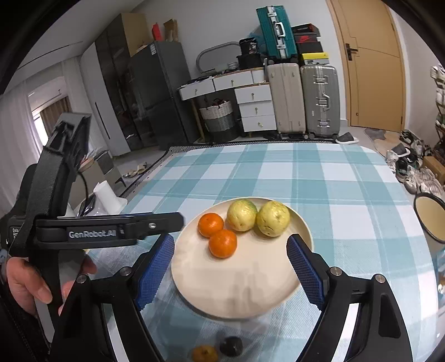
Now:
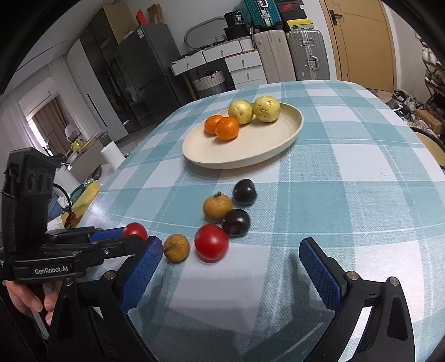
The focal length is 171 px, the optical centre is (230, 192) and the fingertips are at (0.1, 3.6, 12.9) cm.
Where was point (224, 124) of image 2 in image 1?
[220, 243]
